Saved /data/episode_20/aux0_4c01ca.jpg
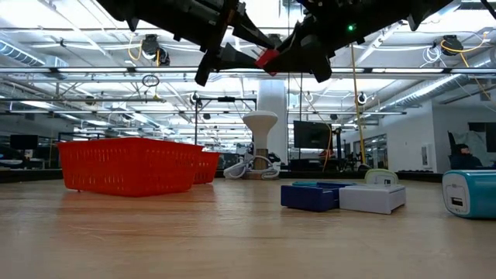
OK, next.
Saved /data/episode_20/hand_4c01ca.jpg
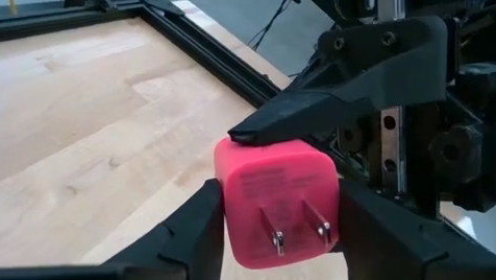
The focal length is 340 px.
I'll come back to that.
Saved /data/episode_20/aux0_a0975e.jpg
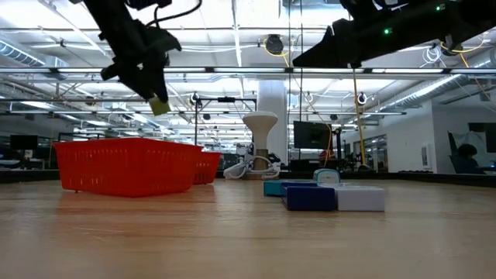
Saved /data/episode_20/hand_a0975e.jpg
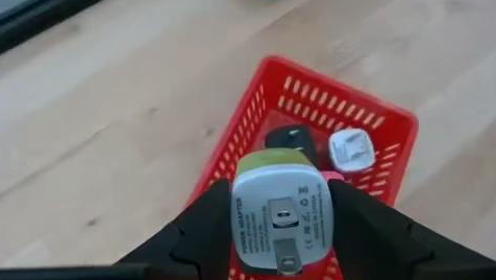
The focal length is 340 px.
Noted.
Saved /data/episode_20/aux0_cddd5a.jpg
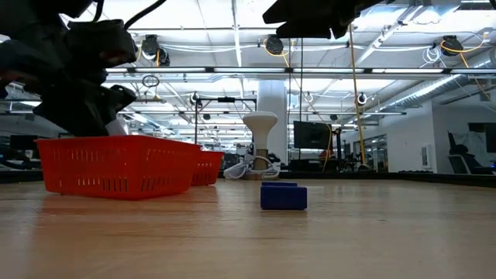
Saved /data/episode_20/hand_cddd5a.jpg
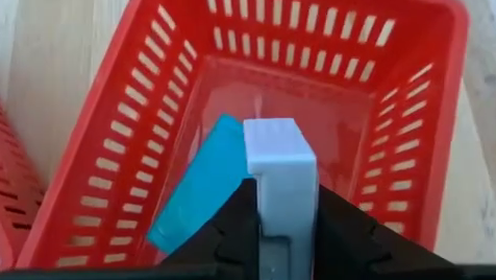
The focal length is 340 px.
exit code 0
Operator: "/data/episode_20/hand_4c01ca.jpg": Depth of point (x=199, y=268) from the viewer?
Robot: 6.9 centimetres
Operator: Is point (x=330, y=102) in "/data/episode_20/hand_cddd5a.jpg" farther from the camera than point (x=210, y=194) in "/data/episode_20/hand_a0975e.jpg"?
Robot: yes
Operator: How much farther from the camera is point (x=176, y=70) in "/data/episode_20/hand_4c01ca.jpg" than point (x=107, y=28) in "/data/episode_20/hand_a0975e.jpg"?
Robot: 16.5 centimetres
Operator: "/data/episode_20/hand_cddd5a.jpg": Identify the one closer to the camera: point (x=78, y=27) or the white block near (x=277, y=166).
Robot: the white block near (x=277, y=166)
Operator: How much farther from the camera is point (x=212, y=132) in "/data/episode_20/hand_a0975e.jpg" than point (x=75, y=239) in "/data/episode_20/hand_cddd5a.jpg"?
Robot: 15.1 centimetres
